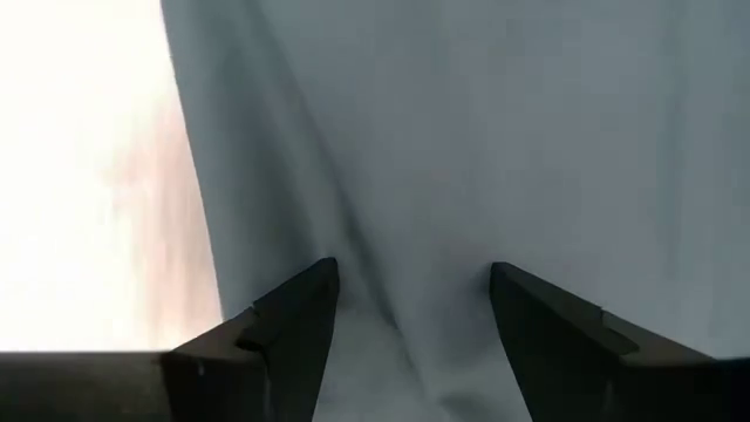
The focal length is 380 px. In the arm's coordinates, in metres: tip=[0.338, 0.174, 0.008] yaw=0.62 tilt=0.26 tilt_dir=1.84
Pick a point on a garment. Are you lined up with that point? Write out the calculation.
Garment: pixel (434, 138)
Spot straight below the gripper: (413, 273)
Gap right in the picture ≈ 0.006 m
Gap up in the picture ≈ 0.039 m
Picture right, in the arm's axes = (cos(yaw), sin(yaw)) = (cos(0.62), sin(0.62)) = (0.814, 0.581)
Picture up, in the arm's axes = (-sin(yaw), cos(yaw)) = (-0.581, 0.814)
Move = gap right × picture right + gap up × picture up = 0.006 × (0.814, 0.581) + 0.039 × (-0.581, 0.814) = (-0.018, 0.035) m
Target = tip + move = (0.338, 0.174) + (-0.018, 0.035) = (0.320, 0.209) m
Length of the move = √((-0.018)² + 0.035²) = 0.039 m
Lined up (within 0.02 m)? 0.039 ≥ 0.02, so no
